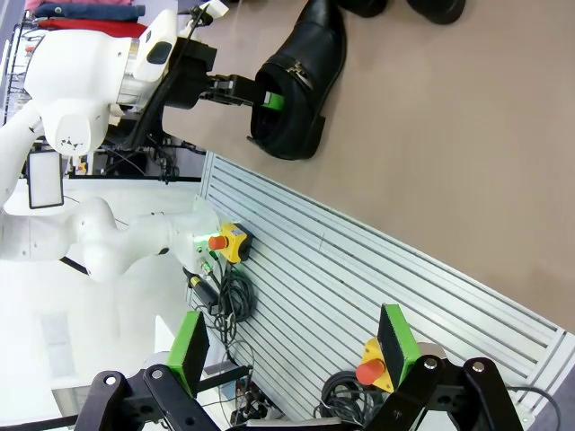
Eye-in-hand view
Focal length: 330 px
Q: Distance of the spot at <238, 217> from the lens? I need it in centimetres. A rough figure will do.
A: About 88 centimetres.
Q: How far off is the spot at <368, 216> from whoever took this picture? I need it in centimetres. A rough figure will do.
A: About 43 centimetres.
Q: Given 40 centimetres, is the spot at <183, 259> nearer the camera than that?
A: Nope.
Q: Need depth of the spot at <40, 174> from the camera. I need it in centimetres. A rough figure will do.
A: About 82 centimetres.
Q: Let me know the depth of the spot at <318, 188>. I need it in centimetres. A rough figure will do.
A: About 49 centimetres.
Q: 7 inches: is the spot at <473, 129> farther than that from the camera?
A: Yep.
